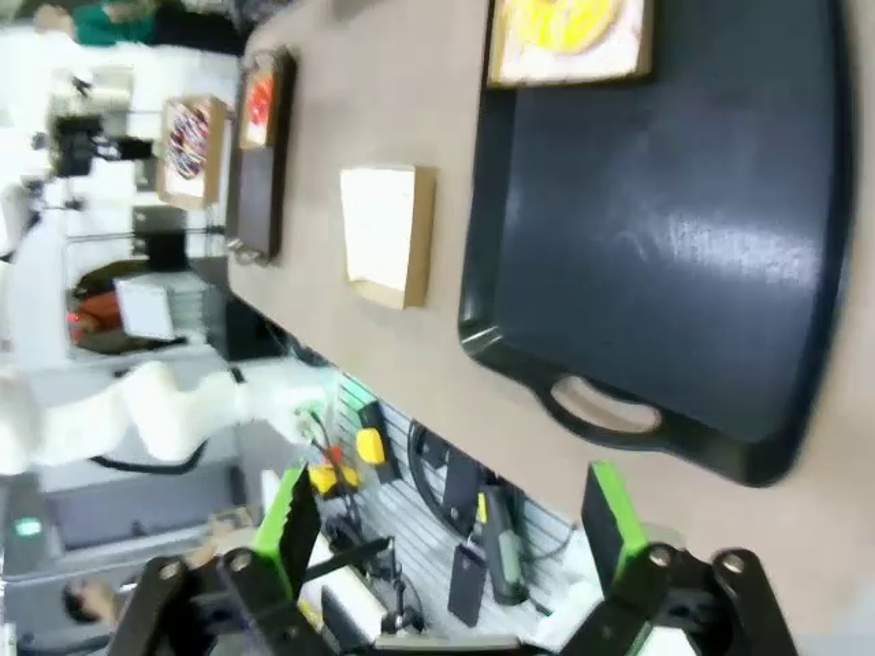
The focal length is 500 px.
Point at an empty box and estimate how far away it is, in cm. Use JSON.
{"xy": [386, 233], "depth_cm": 51.6}
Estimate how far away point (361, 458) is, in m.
0.95
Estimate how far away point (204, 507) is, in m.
4.24
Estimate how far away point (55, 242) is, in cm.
295.4
